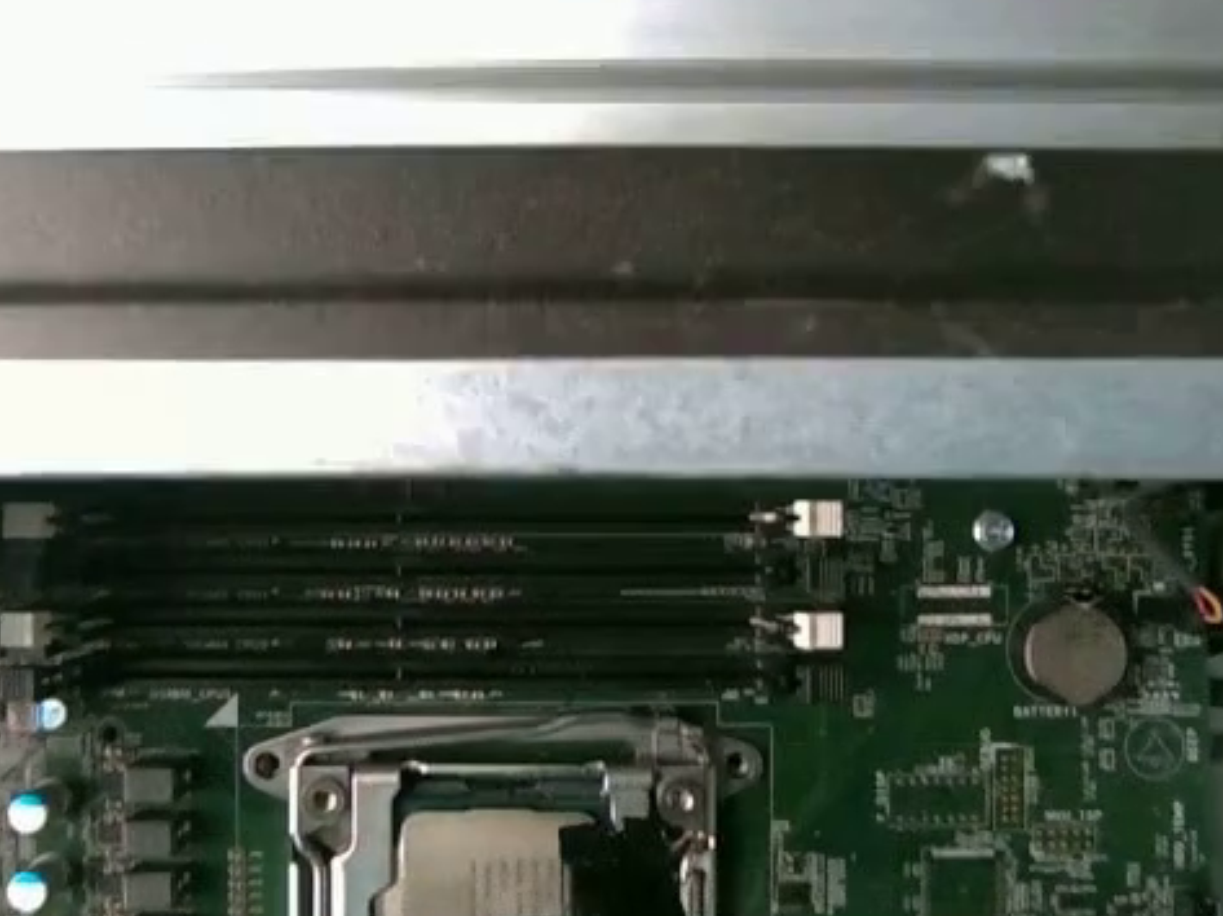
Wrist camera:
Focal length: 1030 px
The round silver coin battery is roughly 2.1 cm across.
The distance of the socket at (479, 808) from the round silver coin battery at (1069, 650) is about 11.9 cm.
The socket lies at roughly 19.7 cm from the camera.
